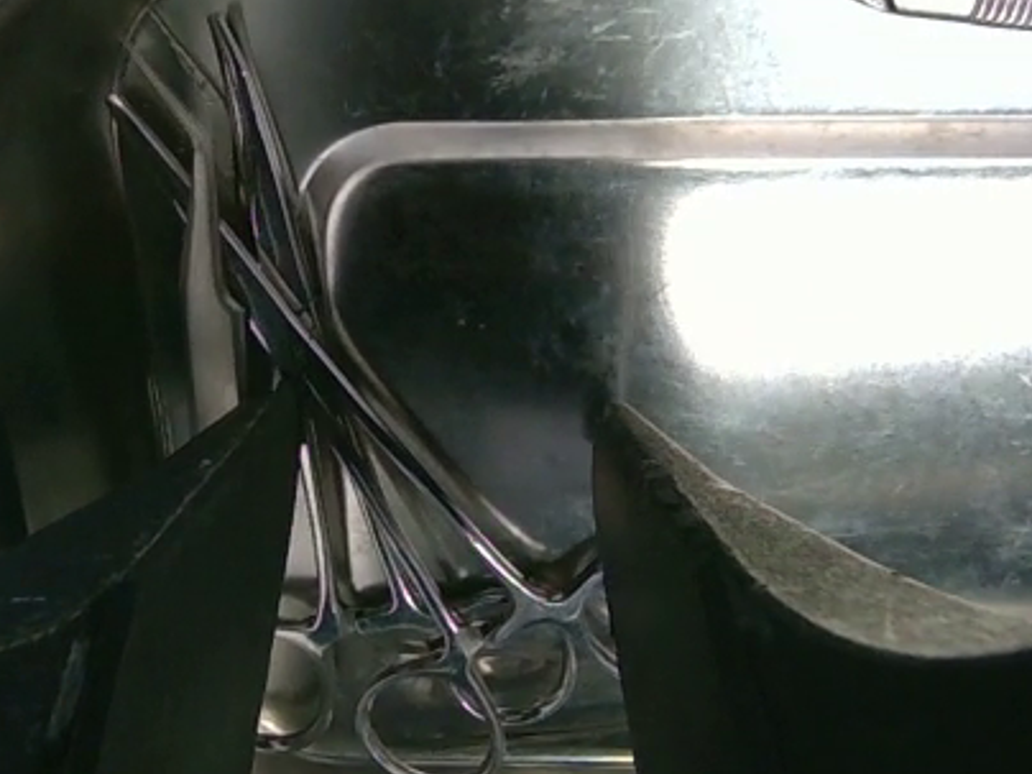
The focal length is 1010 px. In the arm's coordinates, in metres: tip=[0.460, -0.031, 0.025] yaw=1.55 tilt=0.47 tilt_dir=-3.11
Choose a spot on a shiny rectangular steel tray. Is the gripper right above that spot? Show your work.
Shiny rectangular steel tray: pixel (915, 231)
Going straight down, the gripper lands at: (441, 388)
Offset right in the image ≈ 0.069 m
Offset up in the image ≈ 0.026 m
Image right, in the arm's axes = (cos(yaw), sin(yaw)) = (cos(1.55), sin(1.55)) = (0.021, 1.000)
Image up, in the arm's axes = (-sin(yaw), cos(yaw)) = (-1.000, 0.021)
Move = offset right × image right + offset up × image up = 0.069 × (0.021, 1.000) + 0.026 × (-1.000, 0.021) = (-0.025, 0.070) m
Target = tip + move = (0.460, -0.031) + (-0.025, 0.070) = (0.435, 0.039) m
Length of the move = √((-0.025)² + 0.070²) = 0.074 m
Lined up (within 0.02 m)? 0.074 ≥ 0.02, so no
